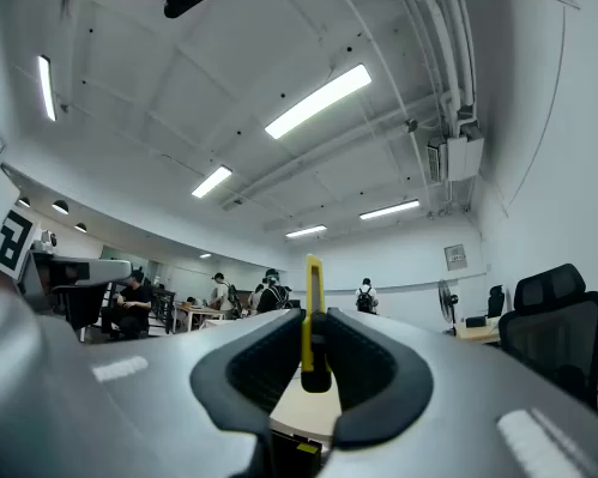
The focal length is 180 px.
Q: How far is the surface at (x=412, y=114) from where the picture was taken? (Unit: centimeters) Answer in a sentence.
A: The depth of the surface at (x=412, y=114) is 193.6 centimeters.
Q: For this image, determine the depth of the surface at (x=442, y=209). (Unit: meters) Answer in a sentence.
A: The camera sees the surface at (x=442, y=209) at a depth of 3.737 meters.
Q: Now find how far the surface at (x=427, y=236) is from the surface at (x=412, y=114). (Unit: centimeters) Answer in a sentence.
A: The distance of the surface at (x=412, y=114) from the surface at (x=427, y=236) is about 327.4 centimeters.
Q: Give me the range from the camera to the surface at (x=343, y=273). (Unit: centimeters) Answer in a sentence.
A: The camera sees the surface at (x=343, y=273) at a depth of 545.0 centimeters.
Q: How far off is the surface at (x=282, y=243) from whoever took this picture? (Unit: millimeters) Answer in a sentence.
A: The depth of the surface at (x=282, y=243) is 6562 millimeters.
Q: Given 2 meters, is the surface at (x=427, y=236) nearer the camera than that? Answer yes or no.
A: no
